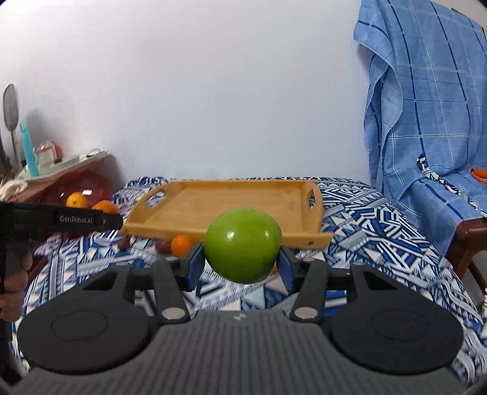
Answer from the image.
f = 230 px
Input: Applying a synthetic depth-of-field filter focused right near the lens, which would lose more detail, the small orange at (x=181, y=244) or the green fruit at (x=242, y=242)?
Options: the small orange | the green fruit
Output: the small orange
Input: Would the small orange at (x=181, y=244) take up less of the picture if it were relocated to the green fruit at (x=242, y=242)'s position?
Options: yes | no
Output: no
